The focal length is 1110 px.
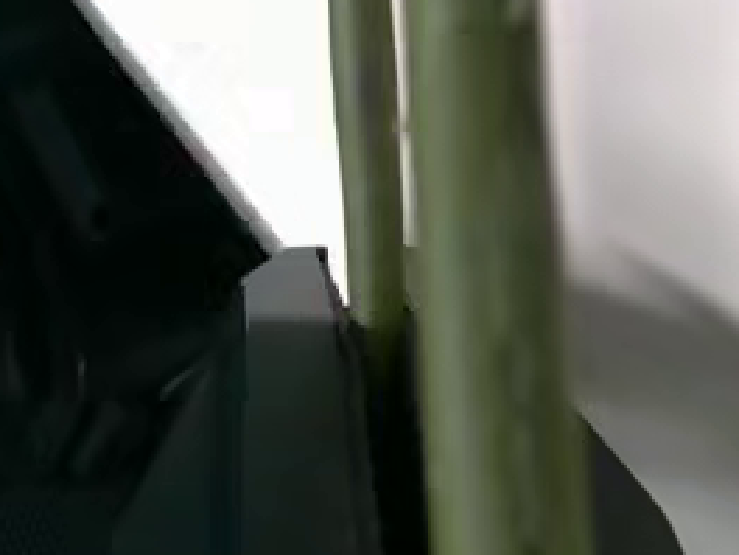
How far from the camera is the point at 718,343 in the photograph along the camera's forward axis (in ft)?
0.322

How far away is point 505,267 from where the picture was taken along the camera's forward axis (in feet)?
0.186

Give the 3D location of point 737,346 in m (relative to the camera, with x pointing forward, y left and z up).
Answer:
(0.097, -0.031, -0.005)

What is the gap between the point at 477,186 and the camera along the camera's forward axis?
0.056m

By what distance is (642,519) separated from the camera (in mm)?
72

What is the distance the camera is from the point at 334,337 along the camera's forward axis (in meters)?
0.077

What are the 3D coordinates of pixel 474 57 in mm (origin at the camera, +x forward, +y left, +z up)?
(55, -5, 11)

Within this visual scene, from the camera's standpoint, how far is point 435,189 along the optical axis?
0.187 feet

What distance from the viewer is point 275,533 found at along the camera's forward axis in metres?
0.065

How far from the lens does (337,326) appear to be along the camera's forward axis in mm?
78

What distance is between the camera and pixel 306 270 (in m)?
0.085
